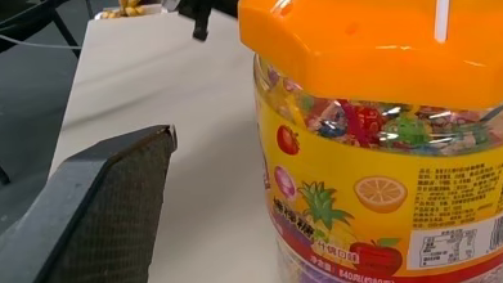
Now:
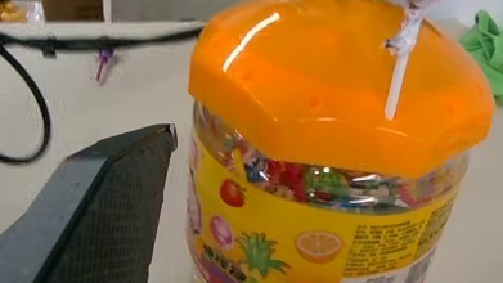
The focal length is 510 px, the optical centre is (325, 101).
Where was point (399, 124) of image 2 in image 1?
[452, 46]
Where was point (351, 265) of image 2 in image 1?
[420, 215]
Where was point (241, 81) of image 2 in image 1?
[281, 18]
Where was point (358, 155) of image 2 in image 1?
[402, 84]
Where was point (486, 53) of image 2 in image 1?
out of view
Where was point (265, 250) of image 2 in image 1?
[326, 199]
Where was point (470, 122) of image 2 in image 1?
out of view
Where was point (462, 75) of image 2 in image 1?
out of view
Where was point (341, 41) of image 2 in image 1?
out of view
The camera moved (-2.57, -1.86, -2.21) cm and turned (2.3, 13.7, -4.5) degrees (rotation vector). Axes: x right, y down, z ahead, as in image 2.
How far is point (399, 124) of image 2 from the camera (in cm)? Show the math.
Match in image 1: (452, 46)
Lens distortion: small
Without the rotation = (452, 46) rotated by (-2.3, -13.7, 4.5) degrees = (330, 73)
Shift in x = 330 − 399 = -69 px
Pixels from centre = 330 − 325 = 5 px
Depth = (focal length × move right − pixels from centre × move ahead) ÷ shift = (510 × (-2.57) − 5 × (-2.21)) ÷ (-69) = (-1310.7 − (-11.05)) ÷ (-69) = -1299.65 ÷ (-69) = 18.8 cm
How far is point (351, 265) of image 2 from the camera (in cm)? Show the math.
Match in image 1: (420, 215)
Lens distortion: small
Without the rotation = (420, 215) rotated by (-2.3, -13.7, 4.5) degrees = (287, 237)
Shift in x = 287 − 351 = -64 px
Pixels from centre = 287 − 325 = -38 px
Depth = (focal length × move right − pixels from centre × move ahead) ÷ shift = (510 × (-2.57) − (-38) × (-2.21)) ÷ (-64) = (-1310.7 − 83.98) ÷ (-64) = -1394.68 ÷ (-64) = 21.8 cm
